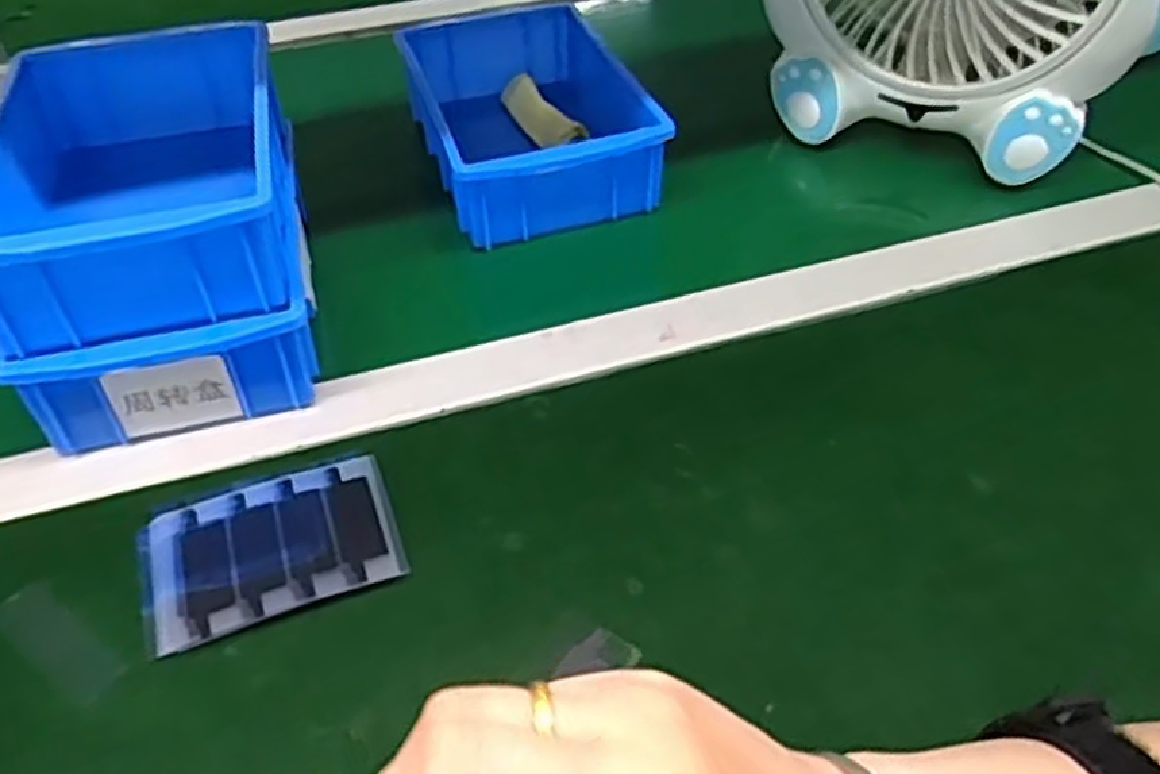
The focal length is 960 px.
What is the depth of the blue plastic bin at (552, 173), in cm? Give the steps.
Edges: (427, 152), (655, 98)
Physical size ≈ 15.6 cm
Size in pixels = √((655 - 427)² + (152 - 98)²) = 234 px
Distance from the camera = focal length × physical size / size in pixels = 960 × 15.6 / 234 = 64.0 cm
